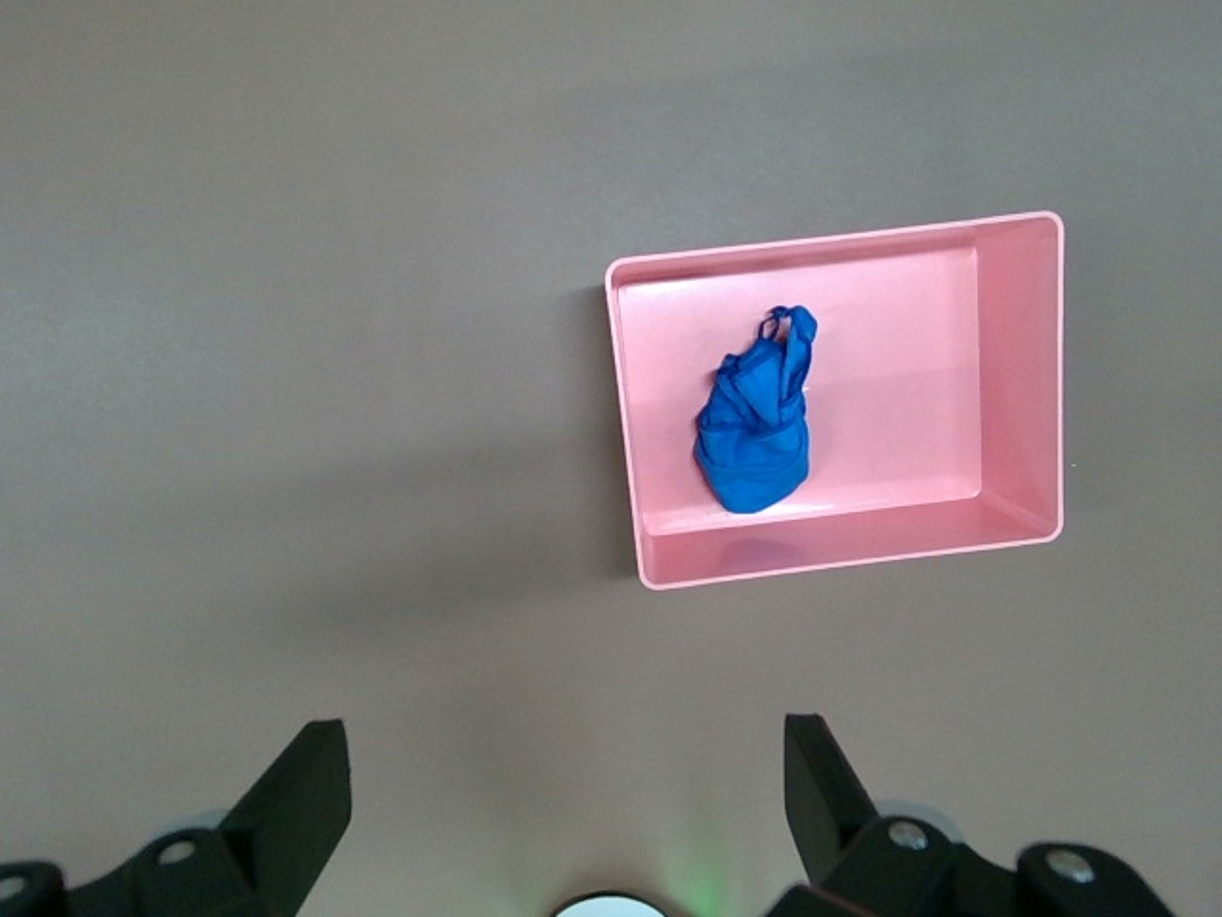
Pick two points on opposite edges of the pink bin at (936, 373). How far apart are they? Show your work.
True size ≈ 33.0 cm
Edge pixels: (623, 425), (1059, 377)
Size in pixels = √((1059 - 623)² + (425 - 377)²) = 439 px
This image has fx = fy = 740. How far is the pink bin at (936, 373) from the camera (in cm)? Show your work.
Depth = focal length × true size / size in pixels = 740 × 33.0 / 439 = 55.6 cm
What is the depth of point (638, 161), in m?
0.580
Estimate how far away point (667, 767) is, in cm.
68.5
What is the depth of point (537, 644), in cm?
65.8
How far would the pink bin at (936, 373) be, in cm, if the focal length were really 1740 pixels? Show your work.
Depth = focal length × true size / size in pixels = 1740 × 33.0 / 439 = 130.8 cm
